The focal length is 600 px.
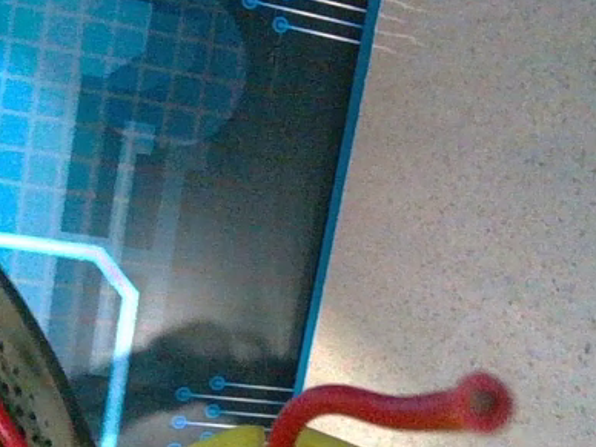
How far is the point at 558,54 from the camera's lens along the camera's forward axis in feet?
1.119

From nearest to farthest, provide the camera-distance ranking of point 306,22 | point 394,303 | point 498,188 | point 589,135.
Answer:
point 589,135 < point 498,188 < point 394,303 < point 306,22

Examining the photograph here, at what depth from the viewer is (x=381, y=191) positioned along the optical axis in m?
0.553

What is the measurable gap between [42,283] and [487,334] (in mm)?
498

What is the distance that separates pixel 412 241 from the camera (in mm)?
478

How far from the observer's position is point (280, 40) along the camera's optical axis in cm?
68.5

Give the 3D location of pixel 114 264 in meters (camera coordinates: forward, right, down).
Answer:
(0.675, -0.209, 0.047)

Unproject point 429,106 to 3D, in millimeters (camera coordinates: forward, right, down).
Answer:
(486, 104, -93)

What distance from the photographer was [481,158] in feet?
1.314

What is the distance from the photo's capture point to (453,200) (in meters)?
0.425

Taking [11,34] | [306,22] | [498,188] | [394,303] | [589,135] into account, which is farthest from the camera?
[306,22]

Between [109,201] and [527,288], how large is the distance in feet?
1.556

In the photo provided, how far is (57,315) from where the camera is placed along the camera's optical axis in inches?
26.31

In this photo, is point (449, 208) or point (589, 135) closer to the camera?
point (589, 135)

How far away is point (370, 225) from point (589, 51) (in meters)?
0.276

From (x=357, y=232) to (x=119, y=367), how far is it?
327mm

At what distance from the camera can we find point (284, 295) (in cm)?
73.1

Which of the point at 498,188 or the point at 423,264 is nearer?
the point at 498,188

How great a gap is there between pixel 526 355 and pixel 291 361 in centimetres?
45.2

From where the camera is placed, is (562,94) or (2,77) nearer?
(562,94)

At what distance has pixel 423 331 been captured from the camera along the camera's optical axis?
1.438ft

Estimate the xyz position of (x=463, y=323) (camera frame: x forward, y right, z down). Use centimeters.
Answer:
(38.9, 10.5, 6.4)

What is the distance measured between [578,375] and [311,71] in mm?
494
